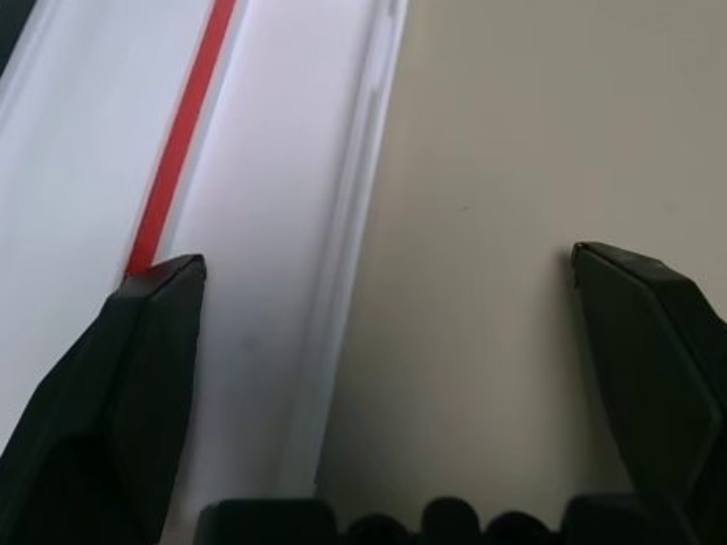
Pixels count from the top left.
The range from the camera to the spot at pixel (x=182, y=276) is 11.0 centimeters.
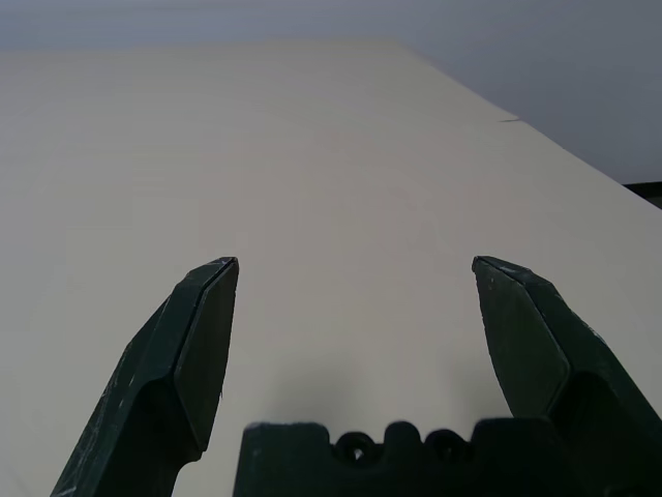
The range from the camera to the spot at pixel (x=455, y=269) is 25.7 centimeters.
